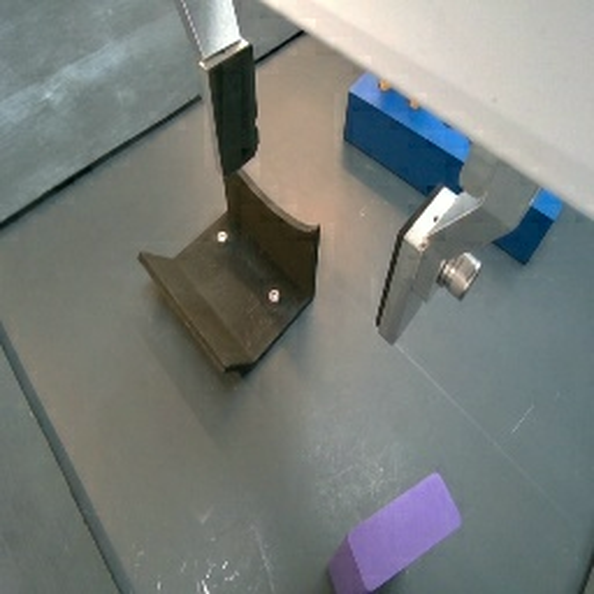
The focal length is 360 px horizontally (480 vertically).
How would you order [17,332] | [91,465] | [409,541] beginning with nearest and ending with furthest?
[409,541]
[91,465]
[17,332]

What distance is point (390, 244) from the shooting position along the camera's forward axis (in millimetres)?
374

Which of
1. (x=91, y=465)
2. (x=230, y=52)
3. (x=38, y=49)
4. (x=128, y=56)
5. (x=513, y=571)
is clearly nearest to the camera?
(x=230, y=52)

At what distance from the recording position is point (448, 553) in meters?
0.253

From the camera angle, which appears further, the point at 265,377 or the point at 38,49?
the point at 38,49

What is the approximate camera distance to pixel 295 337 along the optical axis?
32.7 centimetres

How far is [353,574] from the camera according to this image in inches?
6.92

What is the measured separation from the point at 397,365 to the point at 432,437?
52 millimetres

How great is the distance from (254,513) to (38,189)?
13.67 inches

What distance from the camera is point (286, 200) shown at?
0.400 m

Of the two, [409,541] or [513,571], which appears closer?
[409,541]

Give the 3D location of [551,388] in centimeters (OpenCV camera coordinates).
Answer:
(22.4, 5.9, 30.8)

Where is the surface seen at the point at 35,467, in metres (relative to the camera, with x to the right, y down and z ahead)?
(-0.182, 0.091, 0.256)

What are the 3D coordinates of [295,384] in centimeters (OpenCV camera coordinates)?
(0.5, 5.5, 30.8)

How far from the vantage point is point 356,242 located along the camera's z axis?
375 millimetres

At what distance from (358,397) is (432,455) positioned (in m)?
0.066

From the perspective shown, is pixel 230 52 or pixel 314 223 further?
pixel 314 223

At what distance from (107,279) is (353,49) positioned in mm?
334

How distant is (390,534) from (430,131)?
31.3cm

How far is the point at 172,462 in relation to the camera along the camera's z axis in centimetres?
27.8

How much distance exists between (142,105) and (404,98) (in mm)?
311

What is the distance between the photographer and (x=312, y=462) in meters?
0.280

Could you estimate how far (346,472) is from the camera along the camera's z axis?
277mm
